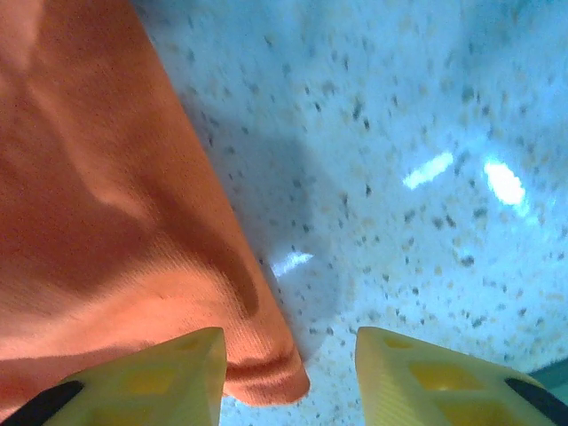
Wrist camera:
**Along the viewing direction, how far away is the surface at x=288, y=19? I need it in cm. Reply in plain English.**
Somewhere near 8.4 centimetres.

**Along the viewing direction, how far away is the surface at x=522, y=224? I need it in cm. Reply in plain English.**
Somewhere near 9.8 centimetres.

**What's the camera's distance to the surface at x=360, y=34? I need it in cm. Reply in plain English.**
Approximately 8.4 centimetres.

